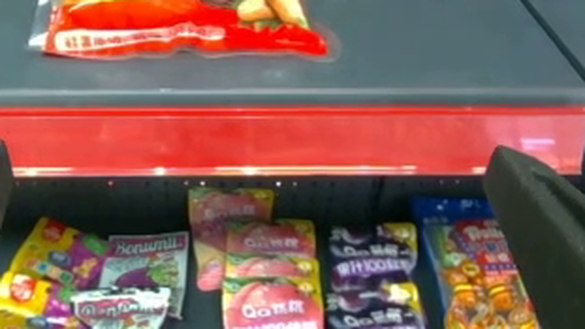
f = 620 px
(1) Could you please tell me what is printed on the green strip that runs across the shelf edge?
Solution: The strip running across the shelf edge is actually red, and no printing can be made out on it.
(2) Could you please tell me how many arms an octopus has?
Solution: Eight arms
(3) Depth of point (115, 217) from the viewer in mm? Roughly is fine.
Solution: 800
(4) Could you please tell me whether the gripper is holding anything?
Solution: The gripper does not appear to be holding anything.
(5) Please compare point (288, 316) and point (224, 78) and say which is nearer to the camera.
Solution: point (224, 78)
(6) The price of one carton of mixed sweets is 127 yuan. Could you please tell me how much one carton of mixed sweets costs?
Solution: 127 yuan
(7) What depth would a depth sensor at the camera report for the red price rail at (94, 141) in mm? Roughly is fine.
Solution: 339
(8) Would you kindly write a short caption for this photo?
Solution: Colourful packets of sweets sit on a store shelf beneath a bright shelf edge.
